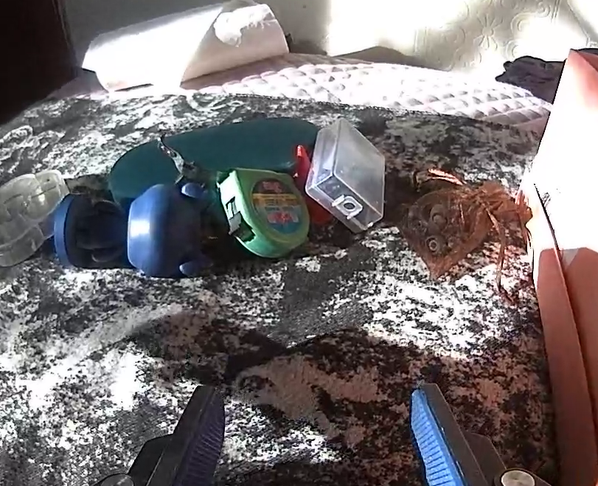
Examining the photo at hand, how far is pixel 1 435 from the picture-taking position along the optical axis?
18.7cm

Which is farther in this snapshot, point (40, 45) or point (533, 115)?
point (40, 45)

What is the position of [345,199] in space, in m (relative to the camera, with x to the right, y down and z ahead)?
(0.028, -0.026, 0.271)

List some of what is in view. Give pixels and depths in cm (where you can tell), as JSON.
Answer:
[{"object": "teal case", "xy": [217, 152], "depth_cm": 30.1}, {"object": "white paper roll", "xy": [187, 41], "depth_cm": 45.1}, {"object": "clear flower-shaped box", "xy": [14, 218]}, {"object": "brown mesh pouch", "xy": [445, 226]}, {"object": "green tape measure", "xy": [272, 214], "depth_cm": 26.6}, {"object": "clear rectangular box", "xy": [349, 174]}]

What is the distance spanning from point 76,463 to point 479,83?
1.685 feet

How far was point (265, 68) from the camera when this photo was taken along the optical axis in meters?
0.493

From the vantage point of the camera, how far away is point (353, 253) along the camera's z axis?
0.911ft

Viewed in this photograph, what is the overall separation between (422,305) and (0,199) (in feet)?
1.103

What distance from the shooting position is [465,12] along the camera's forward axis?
513 mm

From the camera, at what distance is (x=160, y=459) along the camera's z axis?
8.2 centimetres

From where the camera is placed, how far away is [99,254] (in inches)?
10.67

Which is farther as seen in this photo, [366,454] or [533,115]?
[533,115]

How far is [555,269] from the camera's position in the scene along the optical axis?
0.725ft

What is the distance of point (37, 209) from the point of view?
30.0 cm

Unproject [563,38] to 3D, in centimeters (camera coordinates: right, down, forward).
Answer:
(34.5, -28.0, 48.2)

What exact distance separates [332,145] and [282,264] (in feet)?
0.268

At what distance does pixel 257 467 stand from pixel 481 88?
44.4cm

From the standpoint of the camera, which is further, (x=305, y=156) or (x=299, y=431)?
(x=305, y=156)
